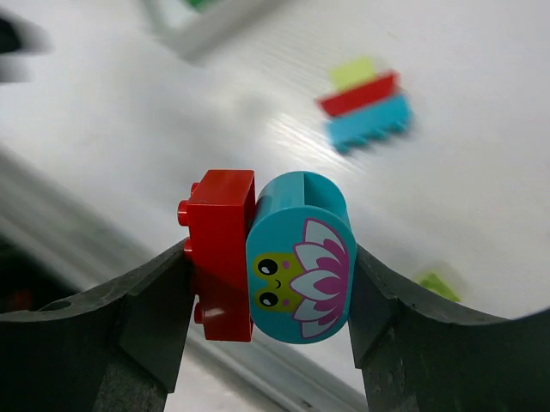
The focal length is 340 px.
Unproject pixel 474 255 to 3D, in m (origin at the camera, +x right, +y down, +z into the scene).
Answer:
(0.151, 0.041, 0.262)

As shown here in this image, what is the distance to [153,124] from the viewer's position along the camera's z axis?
318mm

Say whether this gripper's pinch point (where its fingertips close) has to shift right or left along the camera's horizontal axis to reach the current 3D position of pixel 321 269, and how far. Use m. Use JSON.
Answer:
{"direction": "right", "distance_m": 0.020}

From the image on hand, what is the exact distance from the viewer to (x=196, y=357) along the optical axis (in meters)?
0.33

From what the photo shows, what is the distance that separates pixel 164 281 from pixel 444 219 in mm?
232

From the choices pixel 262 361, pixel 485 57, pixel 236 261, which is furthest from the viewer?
pixel 262 361

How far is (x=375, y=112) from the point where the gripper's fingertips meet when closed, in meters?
0.15

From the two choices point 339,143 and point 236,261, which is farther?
point 339,143

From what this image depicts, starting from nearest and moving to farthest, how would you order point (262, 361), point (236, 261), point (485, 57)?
point (236, 261) → point (485, 57) → point (262, 361)

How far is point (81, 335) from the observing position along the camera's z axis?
6.2 centimetres

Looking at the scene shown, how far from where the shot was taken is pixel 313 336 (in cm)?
13.1

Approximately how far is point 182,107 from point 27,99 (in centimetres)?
18.0

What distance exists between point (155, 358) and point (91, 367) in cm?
3.4

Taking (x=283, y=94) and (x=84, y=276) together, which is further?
(x=84, y=276)

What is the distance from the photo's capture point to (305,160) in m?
0.29

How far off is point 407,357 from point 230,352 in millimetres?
284

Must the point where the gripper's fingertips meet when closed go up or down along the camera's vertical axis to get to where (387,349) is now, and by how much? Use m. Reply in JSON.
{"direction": "down", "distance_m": 0.017}

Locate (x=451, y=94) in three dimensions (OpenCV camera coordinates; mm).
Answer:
(131, -85, 260)

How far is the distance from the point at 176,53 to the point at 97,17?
95mm

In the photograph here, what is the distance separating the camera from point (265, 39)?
11.41 inches

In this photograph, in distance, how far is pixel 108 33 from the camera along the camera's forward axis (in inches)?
12.72

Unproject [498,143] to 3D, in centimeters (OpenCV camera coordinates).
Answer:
(16.4, -4.6, 25.4)

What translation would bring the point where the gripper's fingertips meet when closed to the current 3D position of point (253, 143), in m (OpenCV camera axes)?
(-0.019, -0.072, 0.148)

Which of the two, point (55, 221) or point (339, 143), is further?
point (55, 221)

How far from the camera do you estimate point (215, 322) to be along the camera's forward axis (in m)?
0.13

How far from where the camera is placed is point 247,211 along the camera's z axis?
118mm

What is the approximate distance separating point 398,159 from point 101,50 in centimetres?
29.8
